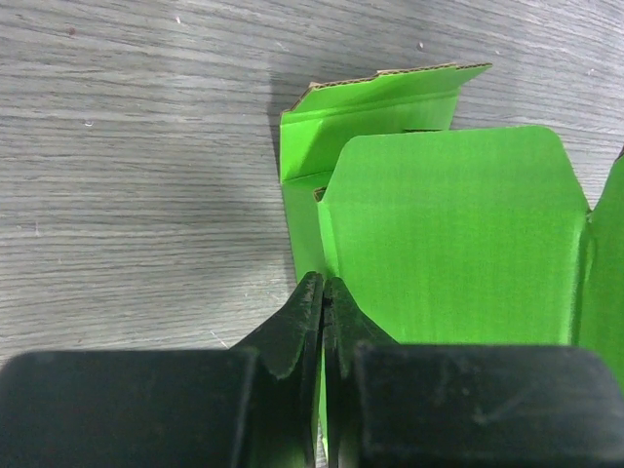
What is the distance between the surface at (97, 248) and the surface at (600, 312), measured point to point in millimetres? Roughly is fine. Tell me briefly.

Roughly 147 mm.

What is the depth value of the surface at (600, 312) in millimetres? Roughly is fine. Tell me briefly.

Roughly 101 mm from the viewpoint.

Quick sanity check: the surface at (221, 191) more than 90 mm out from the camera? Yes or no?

Yes

